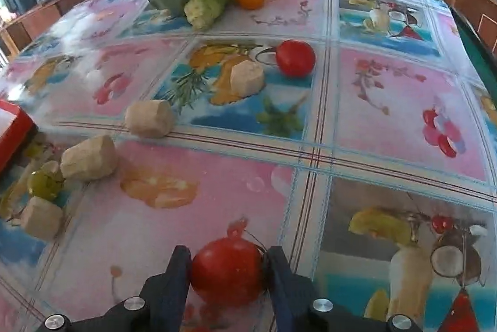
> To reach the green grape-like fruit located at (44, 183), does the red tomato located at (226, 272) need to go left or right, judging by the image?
Left
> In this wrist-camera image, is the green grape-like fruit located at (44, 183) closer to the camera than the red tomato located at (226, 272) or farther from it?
Farther
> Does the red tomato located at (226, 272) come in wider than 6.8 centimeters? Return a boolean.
False
